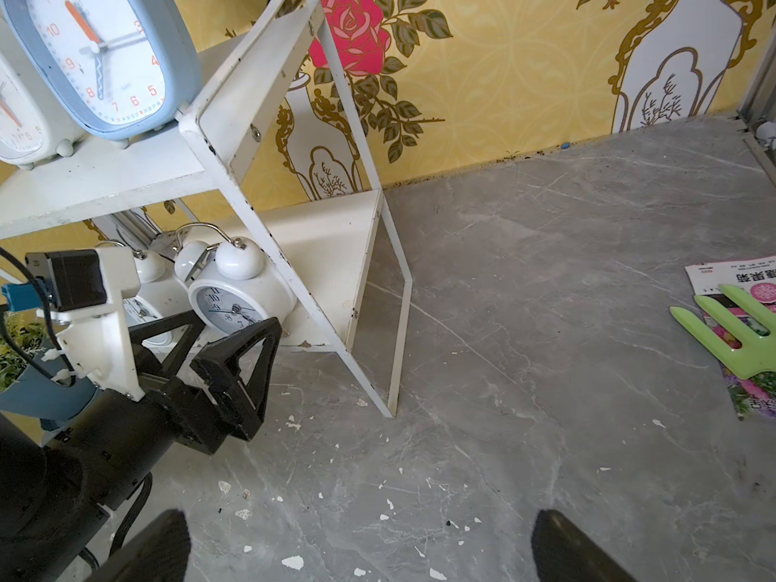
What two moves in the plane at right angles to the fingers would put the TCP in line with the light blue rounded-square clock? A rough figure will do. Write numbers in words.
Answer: Left one hundred fifty millimetres, then up one hundred twenty-eight millimetres
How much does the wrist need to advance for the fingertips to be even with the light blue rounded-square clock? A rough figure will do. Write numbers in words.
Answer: Two hundred three millimetres
